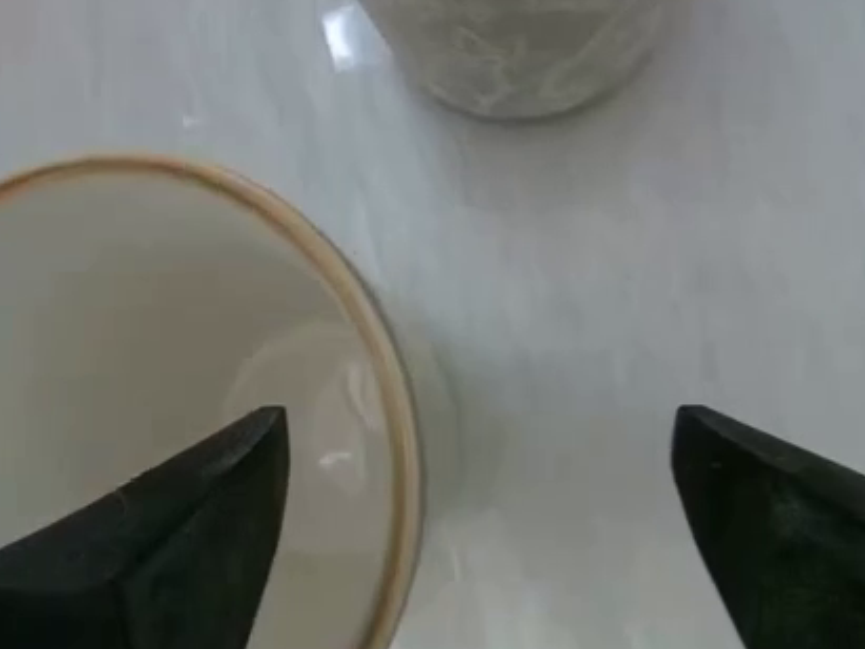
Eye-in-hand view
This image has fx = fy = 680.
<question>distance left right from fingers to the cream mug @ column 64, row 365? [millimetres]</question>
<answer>Around 86 mm left.</answer>
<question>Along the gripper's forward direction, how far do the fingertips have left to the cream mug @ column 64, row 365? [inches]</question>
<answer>Looks like 1.4 in.</answer>
